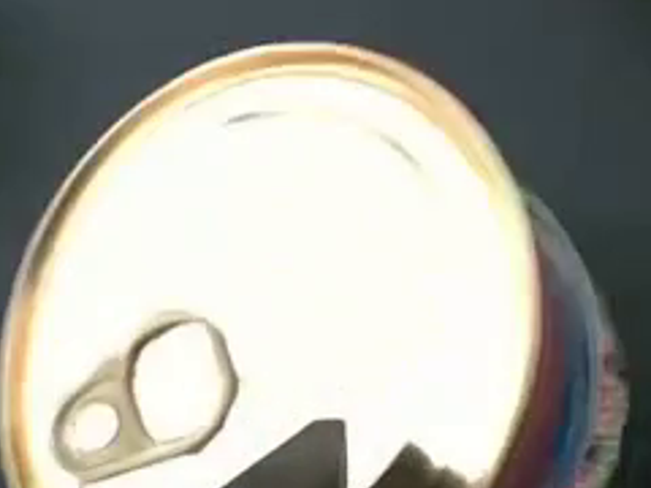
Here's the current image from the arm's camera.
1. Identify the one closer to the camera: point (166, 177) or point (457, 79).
Point (166, 177) is nearer.
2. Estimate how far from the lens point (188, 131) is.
About 12.9 centimetres from the camera.
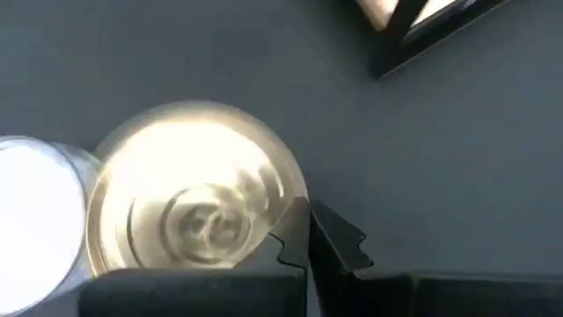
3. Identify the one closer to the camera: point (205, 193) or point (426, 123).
Point (205, 193) is nearer.
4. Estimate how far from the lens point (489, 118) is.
About 15.1 centimetres from the camera.
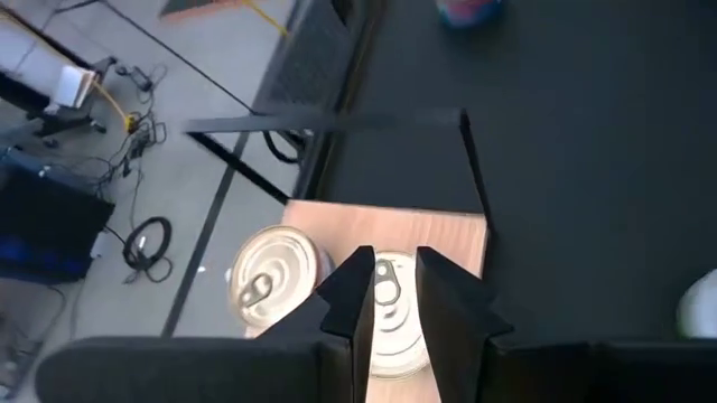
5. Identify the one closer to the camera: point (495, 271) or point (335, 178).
Point (495, 271) is nearer.
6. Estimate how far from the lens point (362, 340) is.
About 7.0 centimetres from the camera.
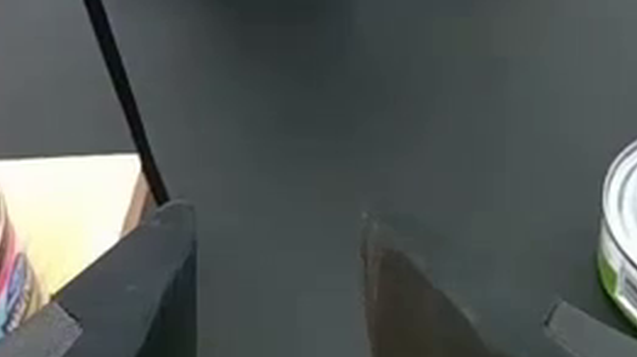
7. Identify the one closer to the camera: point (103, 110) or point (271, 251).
Point (271, 251) is nearer.
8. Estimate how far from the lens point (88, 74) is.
About 42.8 centimetres from the camera.
